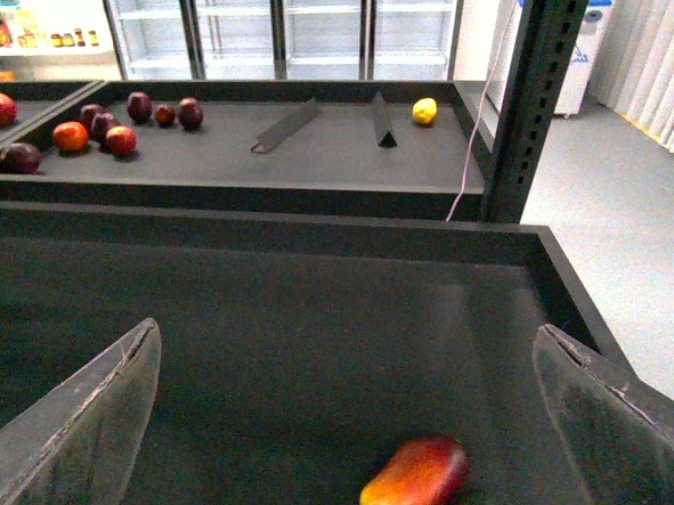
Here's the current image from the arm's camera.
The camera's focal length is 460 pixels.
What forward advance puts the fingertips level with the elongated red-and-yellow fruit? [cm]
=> 18.5 cm.
